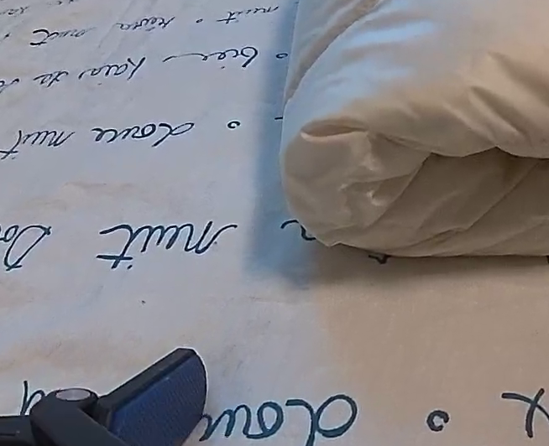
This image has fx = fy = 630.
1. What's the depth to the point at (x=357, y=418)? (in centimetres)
14.2 cm
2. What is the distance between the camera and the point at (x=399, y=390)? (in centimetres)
14.7 cm
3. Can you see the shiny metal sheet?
no
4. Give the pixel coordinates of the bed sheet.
(x=39, y=168)
